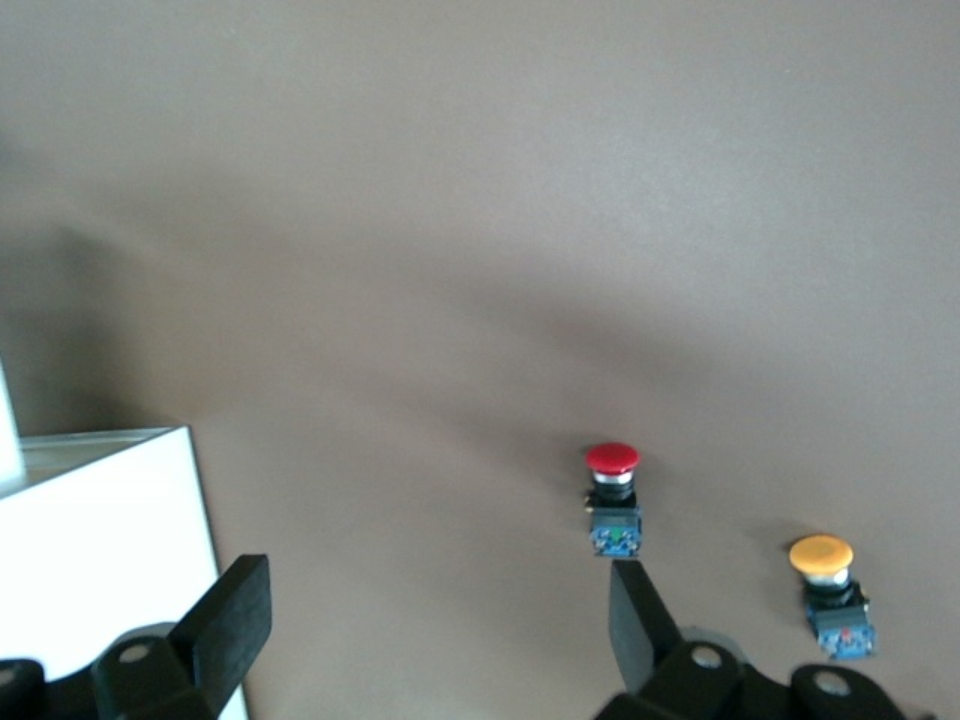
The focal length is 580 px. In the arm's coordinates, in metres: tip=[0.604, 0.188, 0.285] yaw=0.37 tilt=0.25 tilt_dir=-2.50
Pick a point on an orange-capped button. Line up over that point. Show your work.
Orange-capped button: at (825, 588)
Going straight down, the gripper lands at: (557, 375)
Error right in the picture ≈ 0.188 m
Error up in the picture ≈ -0.136 m
Picture right, in the arm's axes = (cos(yaw), sin(yaw)) = (cos(0.37), sin(0.37)) = (0.932, 0.362)
Picture up, in the arm's axes = (-sin(yaw), cos(yaw)) = (-0.362, 0.932)
Move = error right · picture right + error up · picture up = 0.188 · (0.932, 0.362) + (-0.136) · (-0.362, 0.932) = (0.224, -0.059) m
Goal = tip + move = (0.604, 0.188) + (0.224, -0.059) = (0.828, 0.129) m
Length of the move = √(0.224² + (-0.059)²) = 0.232 m
Lined up before the move (within 0.02 m)? 0.232 ≥ 0.02, so no
